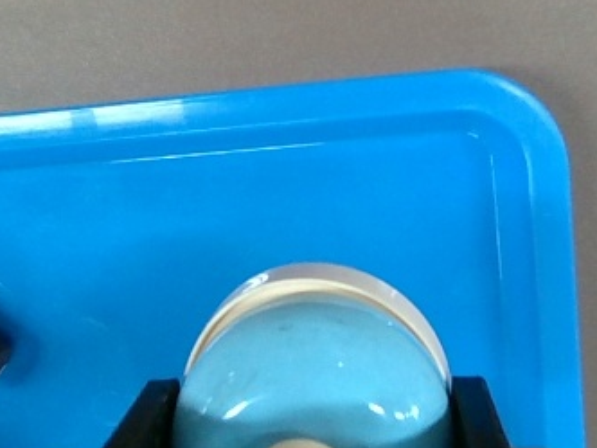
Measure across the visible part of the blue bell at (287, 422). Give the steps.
Physical span ≈ 5.4 cm
Opposite edges: (175, 422), (452, 422)
Span in pixels = 452 - 175 = 277 px
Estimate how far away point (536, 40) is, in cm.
26.1
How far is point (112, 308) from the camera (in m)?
0.293
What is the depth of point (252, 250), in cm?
28.1
